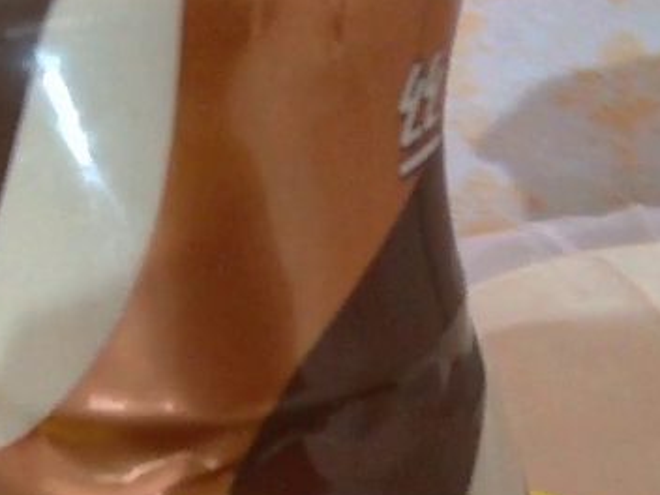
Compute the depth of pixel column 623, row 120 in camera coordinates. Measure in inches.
14.1 inches
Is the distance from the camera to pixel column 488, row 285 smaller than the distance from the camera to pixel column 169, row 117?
No
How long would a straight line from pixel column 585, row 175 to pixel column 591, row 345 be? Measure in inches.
5.6 inches
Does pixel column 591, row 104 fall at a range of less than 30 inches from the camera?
Yes
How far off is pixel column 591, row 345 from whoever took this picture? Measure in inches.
10.4 inches
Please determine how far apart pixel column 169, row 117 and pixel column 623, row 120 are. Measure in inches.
13.6 inches
